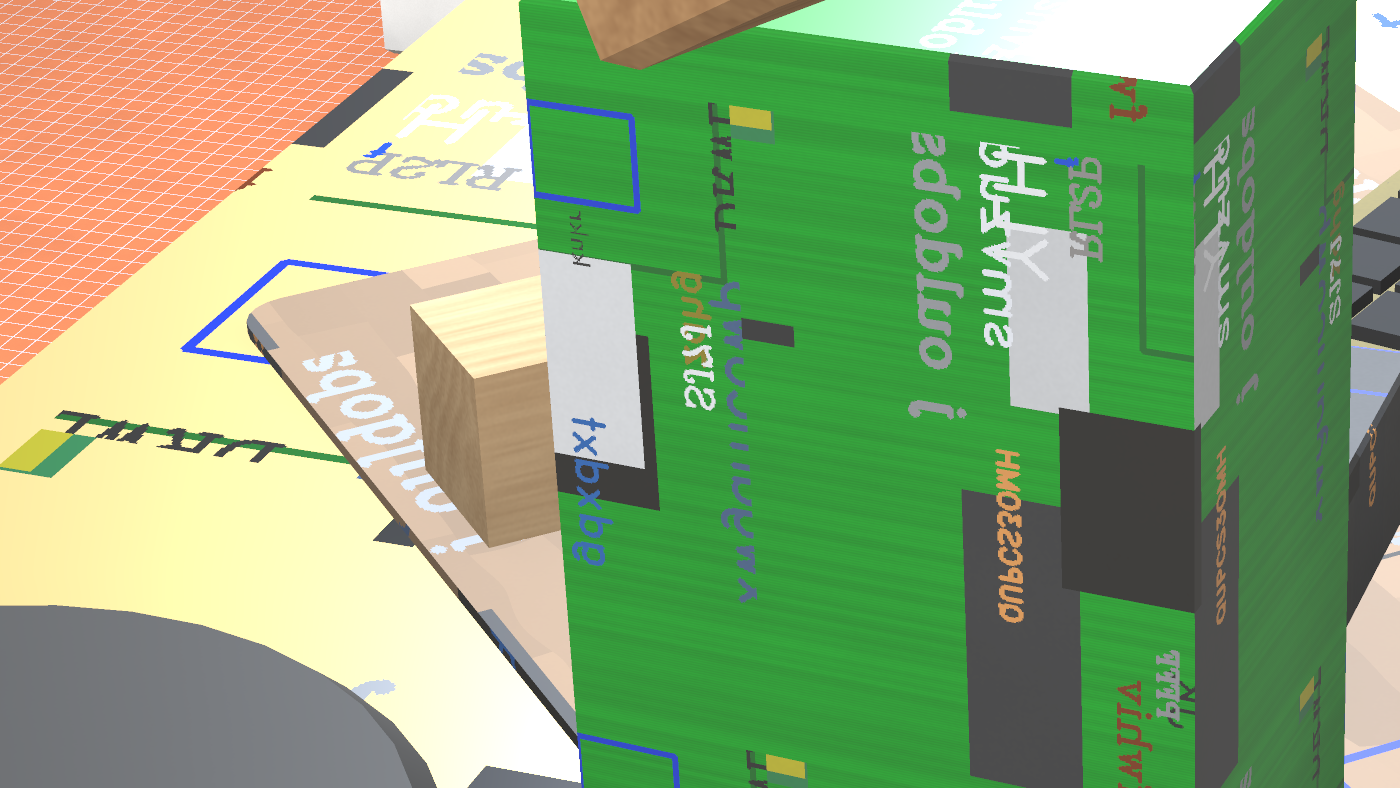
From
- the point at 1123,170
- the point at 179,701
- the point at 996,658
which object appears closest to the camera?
the point at 1123,170

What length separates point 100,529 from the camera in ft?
2.546

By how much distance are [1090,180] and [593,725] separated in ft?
0.424

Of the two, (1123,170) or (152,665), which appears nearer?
(1123,170)

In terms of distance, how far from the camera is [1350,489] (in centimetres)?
70.2

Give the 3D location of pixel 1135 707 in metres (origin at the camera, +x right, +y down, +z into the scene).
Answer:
(0.060, 0.043, 0.580)

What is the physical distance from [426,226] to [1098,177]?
0.359 metres

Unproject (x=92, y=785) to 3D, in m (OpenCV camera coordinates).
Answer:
(-0.096, 0.062, 0.663)

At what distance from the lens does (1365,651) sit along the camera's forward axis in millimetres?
707

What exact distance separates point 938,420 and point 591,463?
0.188ft

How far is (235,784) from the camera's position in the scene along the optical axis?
0.660 metres

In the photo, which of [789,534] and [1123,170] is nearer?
[1123,170]

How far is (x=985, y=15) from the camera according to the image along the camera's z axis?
22.03 inches

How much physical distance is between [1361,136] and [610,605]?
33.2cm

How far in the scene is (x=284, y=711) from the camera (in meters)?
0.679

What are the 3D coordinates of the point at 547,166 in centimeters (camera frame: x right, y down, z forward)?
(-2.1, -3.2, 58.5)

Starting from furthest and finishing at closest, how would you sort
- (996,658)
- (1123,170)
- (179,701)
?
(179,701), (996,658), (1123,170)

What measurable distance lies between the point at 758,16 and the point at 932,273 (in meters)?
0.229

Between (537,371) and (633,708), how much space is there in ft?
0.444

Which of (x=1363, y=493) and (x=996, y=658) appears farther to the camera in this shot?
(x=1363, y=493)

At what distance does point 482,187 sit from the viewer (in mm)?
904

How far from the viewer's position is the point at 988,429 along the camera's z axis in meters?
0.571

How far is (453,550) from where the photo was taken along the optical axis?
75.6cm
